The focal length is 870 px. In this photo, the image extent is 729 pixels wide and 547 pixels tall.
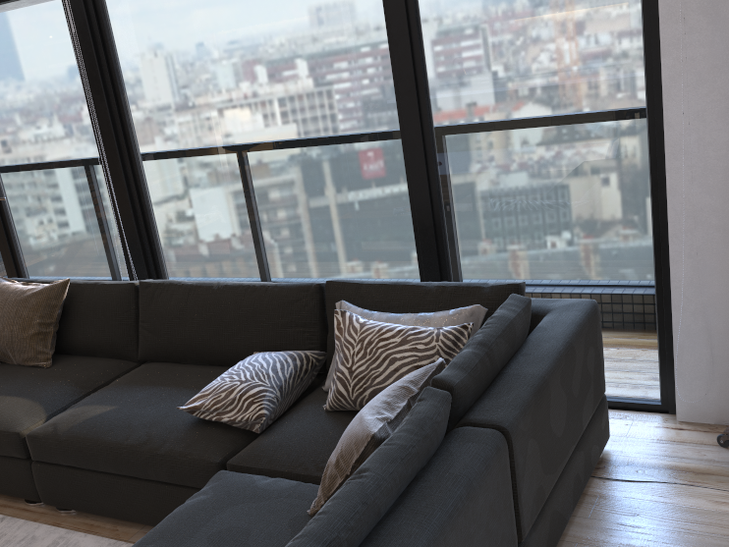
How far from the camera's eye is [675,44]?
116 inches

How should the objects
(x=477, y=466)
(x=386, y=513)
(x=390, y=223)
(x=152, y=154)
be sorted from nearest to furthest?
(x=386, y=513) < (x=477, y=466) < (x=390, y=223) < (x=152, y=154)

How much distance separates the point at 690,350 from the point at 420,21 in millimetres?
1593

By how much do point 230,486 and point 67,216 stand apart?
8.37 ft

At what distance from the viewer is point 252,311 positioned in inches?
137

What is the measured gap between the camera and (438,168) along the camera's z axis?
356 cm

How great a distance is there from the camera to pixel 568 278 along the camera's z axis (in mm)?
3454

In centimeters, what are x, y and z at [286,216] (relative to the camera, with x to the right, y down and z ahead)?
(-36, -26, 398)

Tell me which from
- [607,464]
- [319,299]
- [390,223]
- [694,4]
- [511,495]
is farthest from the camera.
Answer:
[390,223]

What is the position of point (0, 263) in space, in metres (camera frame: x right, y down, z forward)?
(-2.12, -0.06, 4.99)

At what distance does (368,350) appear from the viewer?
287cm

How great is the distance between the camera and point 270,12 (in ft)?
12.1

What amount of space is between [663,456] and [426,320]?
0.99 m

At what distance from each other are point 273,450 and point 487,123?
1514mm

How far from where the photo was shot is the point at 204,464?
112 inches

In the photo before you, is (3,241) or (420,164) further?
(3,241)

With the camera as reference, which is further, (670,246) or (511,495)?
(670,246)

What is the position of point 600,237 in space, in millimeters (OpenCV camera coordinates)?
(891, -136, 3344)

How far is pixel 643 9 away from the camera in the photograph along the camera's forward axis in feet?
9.88

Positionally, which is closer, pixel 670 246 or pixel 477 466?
pixel 477 466

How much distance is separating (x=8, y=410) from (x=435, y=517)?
87.0 inches

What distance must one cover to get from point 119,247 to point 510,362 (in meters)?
2.58

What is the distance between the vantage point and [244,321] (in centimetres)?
349
